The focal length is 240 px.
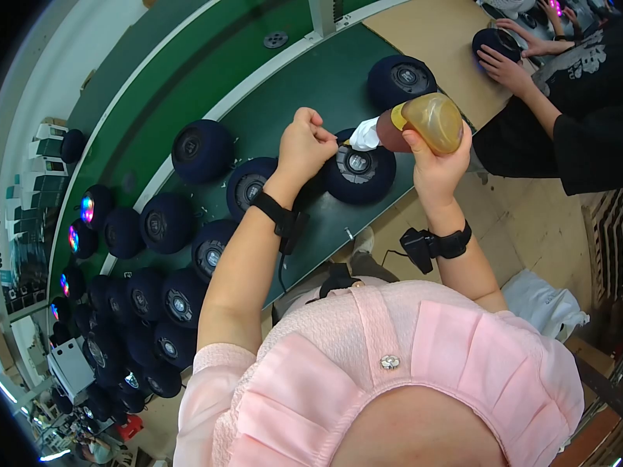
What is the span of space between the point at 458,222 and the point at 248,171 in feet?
1.099

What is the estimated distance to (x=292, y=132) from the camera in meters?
0.309

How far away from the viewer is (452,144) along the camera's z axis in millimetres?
204

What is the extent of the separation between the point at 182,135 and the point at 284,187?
0.926ft

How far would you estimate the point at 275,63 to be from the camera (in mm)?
448

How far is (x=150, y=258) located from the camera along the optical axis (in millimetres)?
541

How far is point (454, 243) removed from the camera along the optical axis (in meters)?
0.276

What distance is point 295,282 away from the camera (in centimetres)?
49.0

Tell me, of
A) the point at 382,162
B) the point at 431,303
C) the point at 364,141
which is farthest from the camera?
the point at 382,162

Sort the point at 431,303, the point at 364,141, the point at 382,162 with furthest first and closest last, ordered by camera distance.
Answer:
the point at 382,162
the point at 364,141
the point at 431,303

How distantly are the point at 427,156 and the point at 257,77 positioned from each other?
0.434 m

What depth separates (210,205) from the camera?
0.504 metres

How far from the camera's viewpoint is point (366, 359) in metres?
0.175

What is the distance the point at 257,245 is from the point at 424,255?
22.9 centimetres

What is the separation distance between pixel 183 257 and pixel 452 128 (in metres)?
0.579

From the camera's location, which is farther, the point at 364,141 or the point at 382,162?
the point at 382,162

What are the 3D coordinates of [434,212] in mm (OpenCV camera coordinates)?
(155, -28, 274)

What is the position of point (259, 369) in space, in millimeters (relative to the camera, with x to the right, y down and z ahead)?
(-41, 101, 154)

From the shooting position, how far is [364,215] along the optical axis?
0.468 m

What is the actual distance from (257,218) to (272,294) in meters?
0.246

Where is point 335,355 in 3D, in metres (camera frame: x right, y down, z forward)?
(0.017, 0.098, 0.173)
